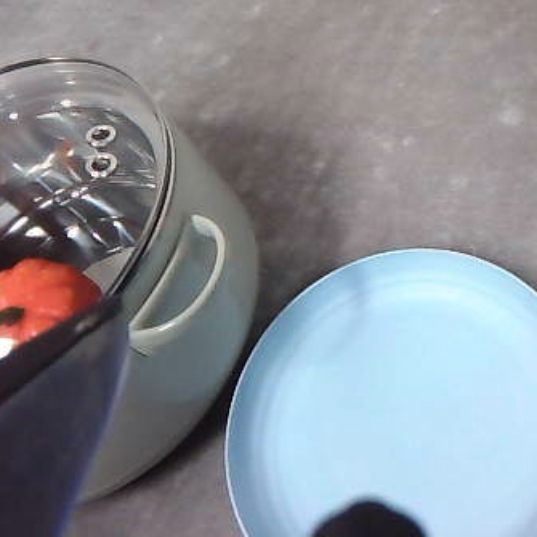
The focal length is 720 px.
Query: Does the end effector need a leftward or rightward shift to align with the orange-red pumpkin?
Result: Left
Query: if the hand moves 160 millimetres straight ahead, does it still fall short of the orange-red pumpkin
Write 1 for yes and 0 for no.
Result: 1
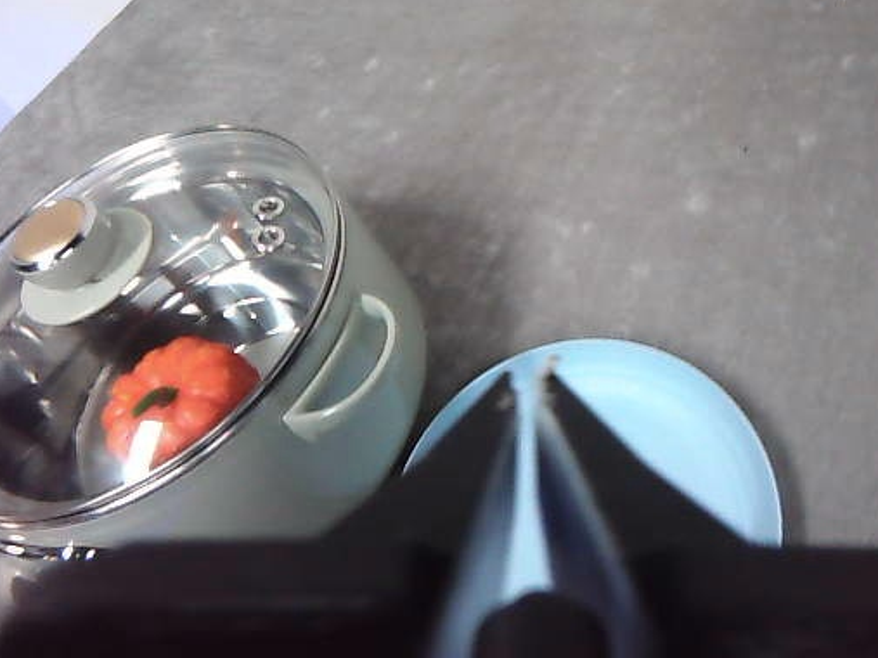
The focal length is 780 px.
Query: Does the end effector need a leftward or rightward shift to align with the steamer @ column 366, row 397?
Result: Left
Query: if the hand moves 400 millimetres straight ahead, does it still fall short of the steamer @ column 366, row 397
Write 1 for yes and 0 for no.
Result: 0
